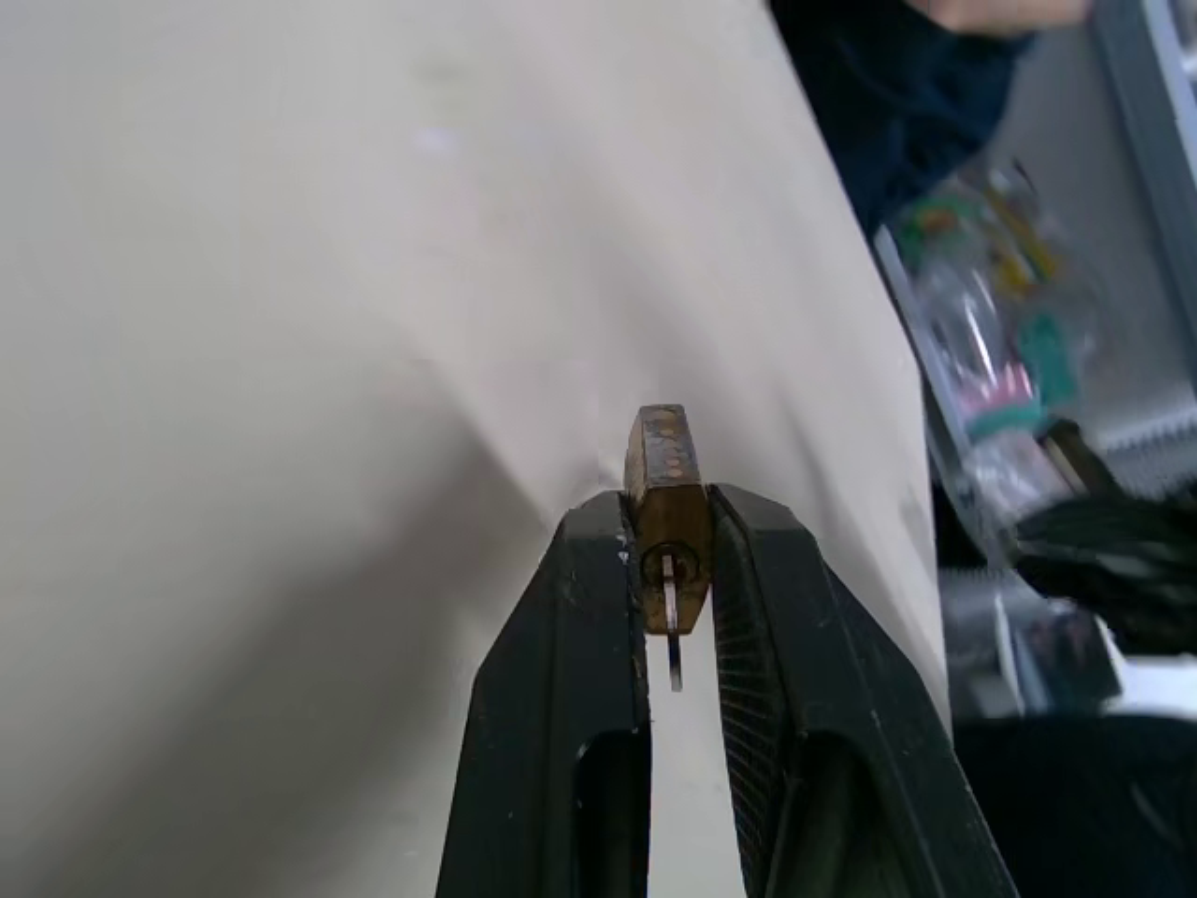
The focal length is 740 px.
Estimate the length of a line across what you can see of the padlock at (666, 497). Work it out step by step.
Physical size ≈ 3.5 cm
Endpoints: (654, 407), (686, 633)
Apparent size = √((686 - 654)² + (633 - 407)²) = 228 px
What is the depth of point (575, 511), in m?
0.09
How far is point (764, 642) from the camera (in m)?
0.07
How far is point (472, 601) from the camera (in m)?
0.10
